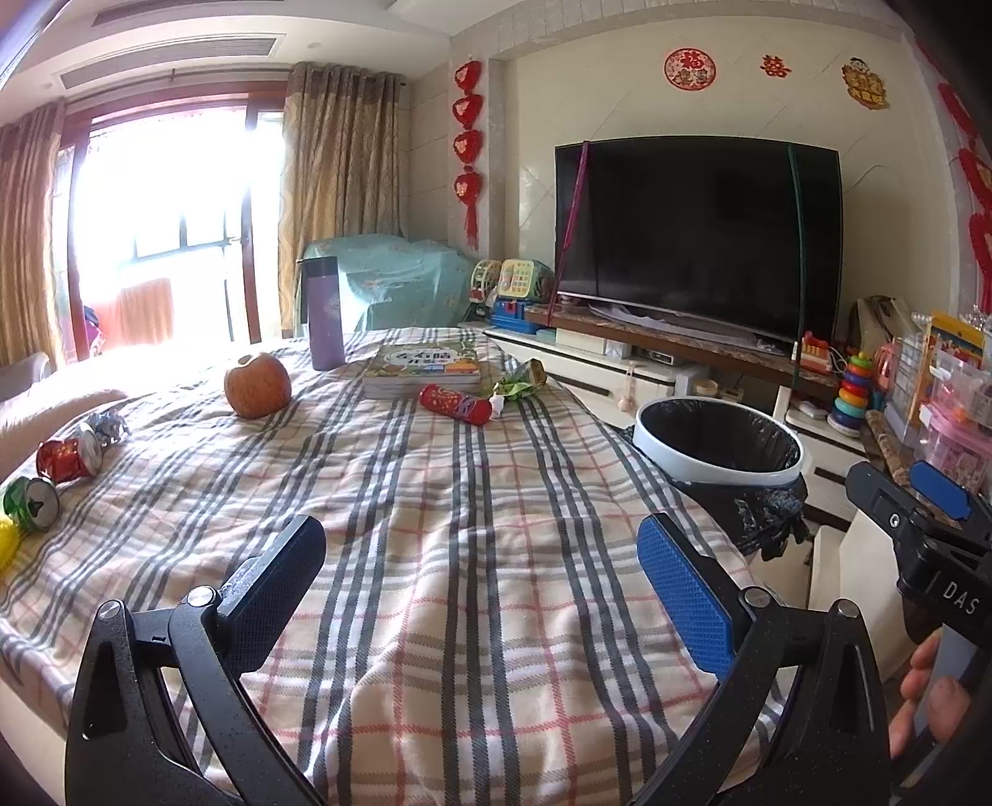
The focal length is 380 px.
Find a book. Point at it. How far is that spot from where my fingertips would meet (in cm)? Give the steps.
Where the fingertips would meet: pixel (476, 507), depth: about 13.1 cm
Book: pixel (401, 371), depth: about 52.4 cm
Ahead = object depth - fingertip depth = 52.4 - 13.1 = 39.3 cm
Right of the fingertips: about -10.5 cm
Down from the fingertips: about -8.6 cm
Distance = sqrt(ahead^2 + right^2 + down^2) = sqrt(39.3^2 + (-10.5)^2 + (-8.6)^2) = 41.6 cm
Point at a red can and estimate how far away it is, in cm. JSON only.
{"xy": [463, 407], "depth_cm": 42.8}
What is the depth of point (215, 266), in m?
2.982
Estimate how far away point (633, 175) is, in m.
1.232
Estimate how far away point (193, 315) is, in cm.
294.5
